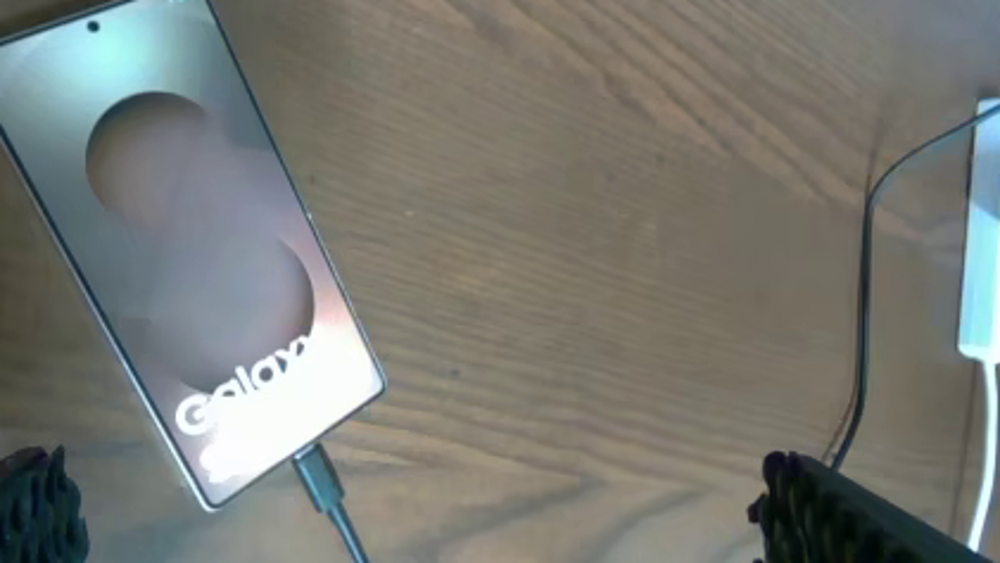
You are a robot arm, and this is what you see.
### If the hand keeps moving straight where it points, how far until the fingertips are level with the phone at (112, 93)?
Roughly 16.4 cm.

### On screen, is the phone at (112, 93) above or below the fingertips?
In the frame, the phone at (112, 93) is above the fingertips.

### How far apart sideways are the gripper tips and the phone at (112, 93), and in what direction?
From here, 10.1 cm left.

